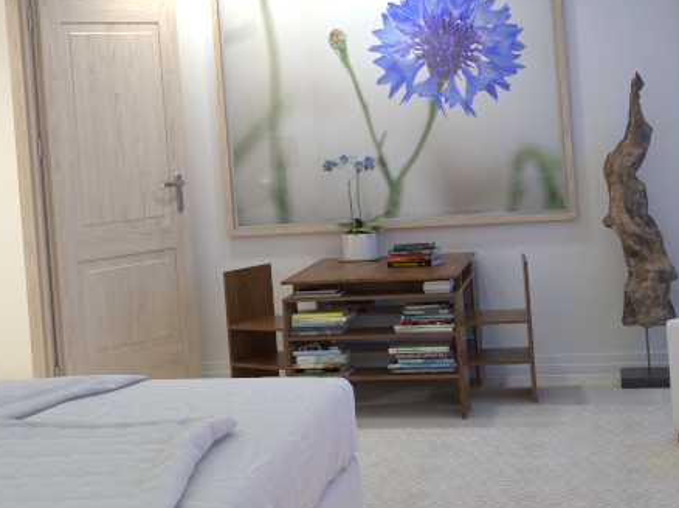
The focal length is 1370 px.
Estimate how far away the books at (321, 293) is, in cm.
593.2
